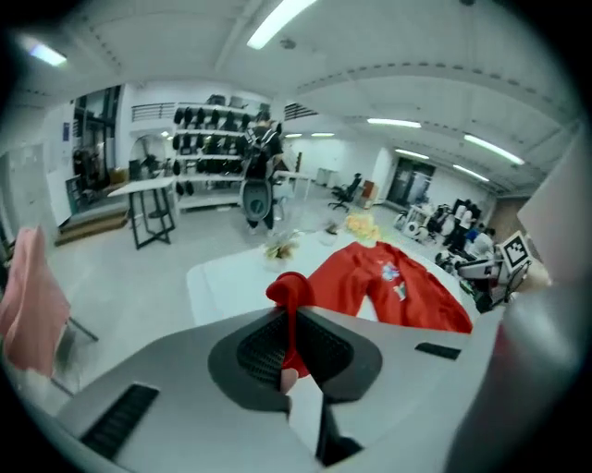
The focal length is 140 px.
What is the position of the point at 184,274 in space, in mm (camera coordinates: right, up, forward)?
(-1097, -386, 1181)

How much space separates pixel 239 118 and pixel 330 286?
3.04 meters

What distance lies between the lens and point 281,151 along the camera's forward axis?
1494 mm

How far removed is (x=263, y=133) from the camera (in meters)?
1.33

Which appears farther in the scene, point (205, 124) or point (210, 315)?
point (205, 124)

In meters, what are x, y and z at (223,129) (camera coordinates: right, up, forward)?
(-1.243, 1.918, 1.979)

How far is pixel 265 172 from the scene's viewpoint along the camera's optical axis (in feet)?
5.04

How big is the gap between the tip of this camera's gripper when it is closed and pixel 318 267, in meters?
0.27

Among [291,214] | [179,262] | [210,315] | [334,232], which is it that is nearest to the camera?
[210,315]

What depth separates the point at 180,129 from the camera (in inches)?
59.40

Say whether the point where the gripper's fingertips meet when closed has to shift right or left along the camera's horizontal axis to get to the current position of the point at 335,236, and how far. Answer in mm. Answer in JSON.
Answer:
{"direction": "right", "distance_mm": 133}

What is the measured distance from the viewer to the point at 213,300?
0.23 m

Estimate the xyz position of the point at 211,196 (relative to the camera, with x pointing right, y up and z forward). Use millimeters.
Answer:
(-1727, 860, 2654)

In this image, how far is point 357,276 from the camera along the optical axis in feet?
0.99

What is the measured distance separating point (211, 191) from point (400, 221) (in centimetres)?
496.0

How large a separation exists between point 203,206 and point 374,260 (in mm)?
3148

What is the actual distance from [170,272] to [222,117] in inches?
100.57

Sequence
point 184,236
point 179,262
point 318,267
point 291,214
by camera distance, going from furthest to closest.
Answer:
point 291,214, point 184,236, point 179,262, point 318,267

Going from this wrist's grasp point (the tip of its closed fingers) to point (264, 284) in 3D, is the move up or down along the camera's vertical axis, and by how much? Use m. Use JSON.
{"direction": "down", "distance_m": 0.050}

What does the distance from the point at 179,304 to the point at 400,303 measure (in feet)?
4.71

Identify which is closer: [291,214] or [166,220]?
[166,220]

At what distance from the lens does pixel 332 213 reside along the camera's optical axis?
3.53 m

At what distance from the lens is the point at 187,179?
1.91m

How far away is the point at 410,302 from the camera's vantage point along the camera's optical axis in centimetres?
26.6

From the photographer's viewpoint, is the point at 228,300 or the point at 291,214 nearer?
the point at 228,300

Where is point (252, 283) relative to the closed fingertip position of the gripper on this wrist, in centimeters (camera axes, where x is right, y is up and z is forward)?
(-9.7, -4.8, 17.9)

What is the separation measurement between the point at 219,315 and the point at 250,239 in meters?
1.78
